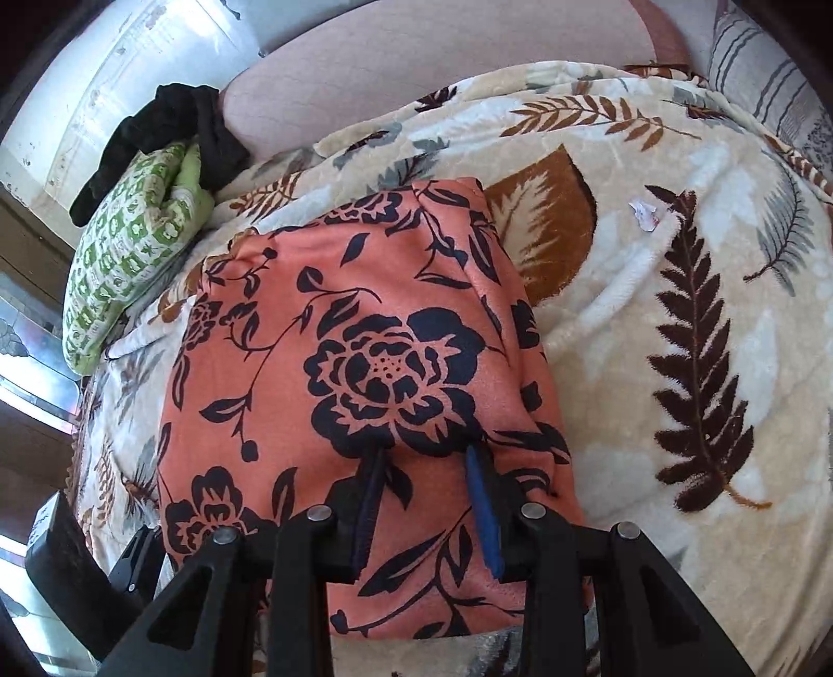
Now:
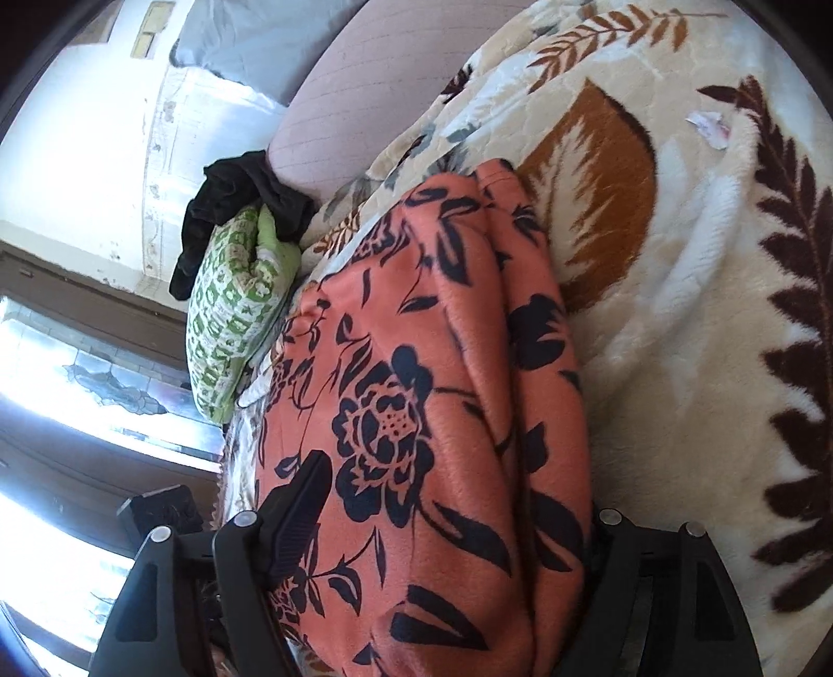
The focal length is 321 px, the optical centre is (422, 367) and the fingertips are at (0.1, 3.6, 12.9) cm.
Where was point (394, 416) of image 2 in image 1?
[388, 360]
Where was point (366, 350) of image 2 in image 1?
[350, 302]
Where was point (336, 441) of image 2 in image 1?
[306, 380]
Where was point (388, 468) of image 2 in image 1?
[387, 408]
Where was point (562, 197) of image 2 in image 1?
[516, 226]
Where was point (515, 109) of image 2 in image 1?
[494, 144]
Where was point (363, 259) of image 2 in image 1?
[348, 223]
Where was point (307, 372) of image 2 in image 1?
[249, 315]
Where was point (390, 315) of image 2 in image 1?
[404, 278]
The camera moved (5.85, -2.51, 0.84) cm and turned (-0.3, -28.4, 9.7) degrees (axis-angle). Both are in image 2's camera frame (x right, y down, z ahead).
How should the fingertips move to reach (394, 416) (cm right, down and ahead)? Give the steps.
Match in image 1: (388, 360)
Lens distortion: small
With the camera's turn undone = (388, 360) rotated by (0.3, 28.4, -9.7) degrees = (552, 350)
Parallax in x = 552 - 394 = 158 px
Pixels from centre = 552 - 422 = 130 px
Depth = (focal length · move right - pixels from centre · move ahead) / parallax = (321 · 5.85 - 130 · 0.84) / 158 = (1877.85 - 109.2) / 158 = 1768.65 / 158 = 11.2 cm
Right of the camera = (x - centre x) · depth / focal length = (394 - 422) · 11.2 / 321 = -1.0 cm
Down from the camera = (y - centre y) · depth / focal length = (416 - 367) · 11.2 / 321 = 1.7 cm
From the fingertips = (right, down, depth) - fingertips = (-1.0, 1.7, 11.2) - (0.1, 3.6, 12.9) = (-1.1, -1.9, -1.7) cm
Between the fingers? no
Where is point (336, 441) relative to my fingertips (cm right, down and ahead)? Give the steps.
Match in image 1: (306, 380)
Lens distortion: small
With the camera's turn undone = (306, 380) rotated by (0.3, 28.4, -9.7) degrees = (473, 383)
Parallax in x = 473 - 336 = 137 px
Pixels from centre = 473 - 422 = 51 px
Depth = (focal length · move right - pixels from centre · move ahead) / parallax = (321 · 5.85 - 51 · 0.84) / 137 = (1877.85 - 42.84) / 137 = 1835.01 / 137 = 13.4 cm
Right of the camera ≈ -3.8 cm
Down from the camera ≈ 3.2 cm
From the fingertips = (right, down, depth) - fingertips = (-3.8, 3.2, 13.4) - (0.1, 3.6, 12.9) = (-3.9, -0.4, 0.5) cm
Between the fingers? maybe
